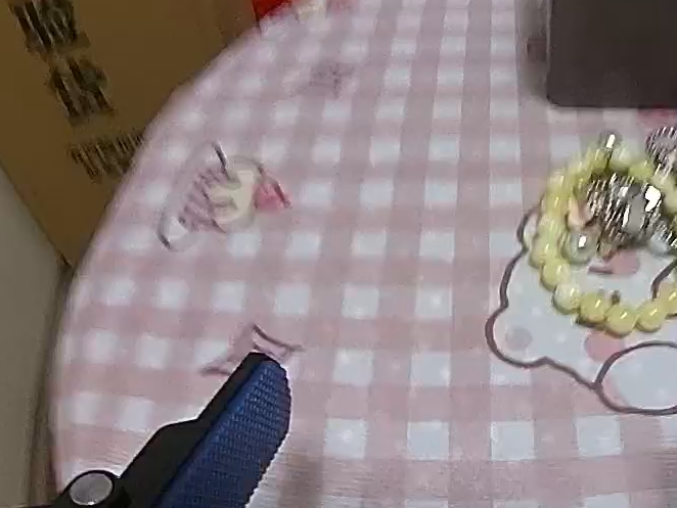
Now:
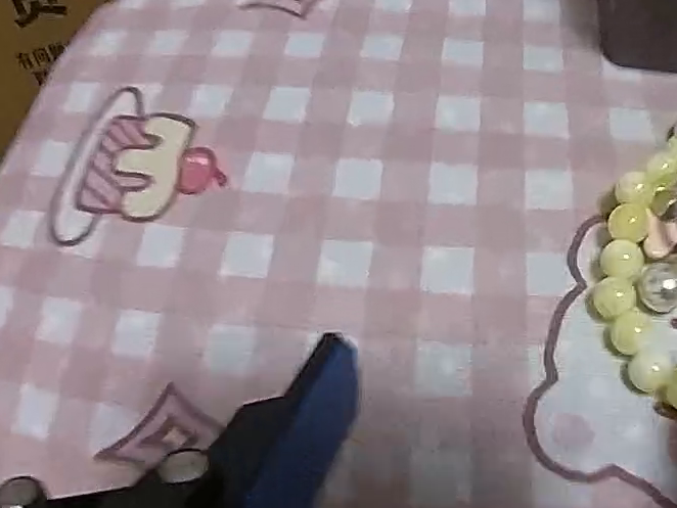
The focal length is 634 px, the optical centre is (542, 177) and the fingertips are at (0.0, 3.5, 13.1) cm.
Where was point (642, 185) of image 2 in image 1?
[563, 181]
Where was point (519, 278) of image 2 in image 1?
[485, 246]
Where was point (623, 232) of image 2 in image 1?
[549, 211]
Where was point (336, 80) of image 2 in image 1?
[360, 133]
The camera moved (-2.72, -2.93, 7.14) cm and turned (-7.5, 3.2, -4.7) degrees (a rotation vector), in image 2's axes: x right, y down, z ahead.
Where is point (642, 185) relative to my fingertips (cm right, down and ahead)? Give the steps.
Same point in image 1: (563, 181)
Lens distortion: small
Without the rotation = (563, 181) rotated by (7.5, -3.2, 4.7) degrees = (531, 98)
Shift in x = 531 − 642 = -111 px
Pixels from centre = 531 − 542 = -11 px
Depth = (focal length × move right − pixels from centre × move ahead) / shift = (634 × (-2.72) − (-11) × 7.14) / (-111) = (-1724.48 − (-78.54)) / (-111) = -1645.94 / (-111) = 14.8 cm
Right of the camera = (x − centre x) × depth / focal length = (642 − 542) × 14.8 / 634 = 2.3 cm
Down from the camera = (y − centre y) × depth / focal length = (185 − 177) × 14.8 / 634 = 0.2 cm
From the fingertips = (right, down, depth) − fingertips = (2.3, 0.2, 14.8) − (0.0, 3.5, 13.1) = (2.3, -3.3, 1.7) cm
If I closed now, would that point be between the fingertips? no
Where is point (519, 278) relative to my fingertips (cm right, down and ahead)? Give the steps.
Same point in image 1: (485, 246)
Lens distortion: small
Without the rotation = (485, 246) rotated by (7.5, -3.2, 4.7) degrees = (447, 157)
Shift in y = 157 − 278 = -121 px
Pixels from centre = 157 − 177 = -20 px
Depth = (focal length × move down − pixels from centre × move ahead) / shift = (634 × (-2.93) − (-20) × 7.14) / (-121) = (-1857.62 − (-142.8)) / (-121) = -1714.82 / (-121) = 14.2 cm
Right of the camera = (x − centre x) × depth / focal length = (519 − 542) × 14.2 / 634 = -0.5 cm
Down from the camera = (y − centre y) × depth / focal length = (278 − 177) × 14.2 / 634 = 2.3 cm
From the fingertips = (right, down, depth) − fingertips = (-0.5, 2.3, 14.2) − (0.0, 3.5, 13.1) = (-0.5, -1.2, 1.1) cm
If I closed now, would that point be between the fingertips? maybe
